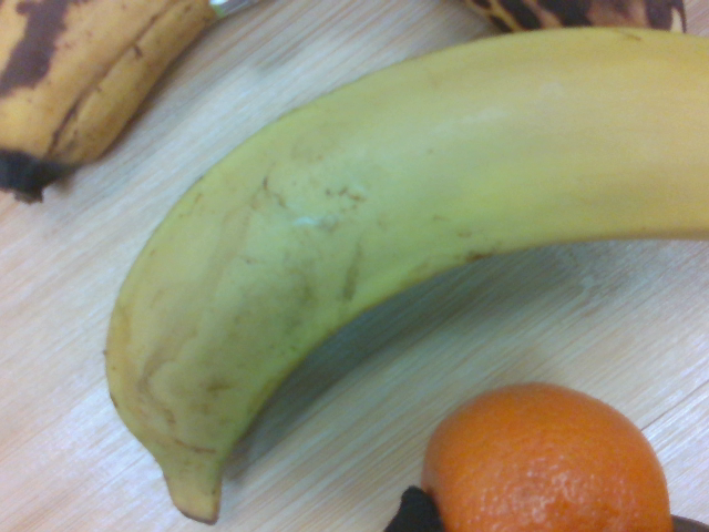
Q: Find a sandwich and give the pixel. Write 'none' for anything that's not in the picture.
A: none
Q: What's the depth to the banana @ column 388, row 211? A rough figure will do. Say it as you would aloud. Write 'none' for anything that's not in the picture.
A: one hundred twelve millimetres
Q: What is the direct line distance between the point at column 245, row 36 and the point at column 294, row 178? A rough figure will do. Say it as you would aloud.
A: fifty-two millimetres
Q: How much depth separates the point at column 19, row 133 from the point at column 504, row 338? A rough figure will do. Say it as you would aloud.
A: twenty-seven millimetres
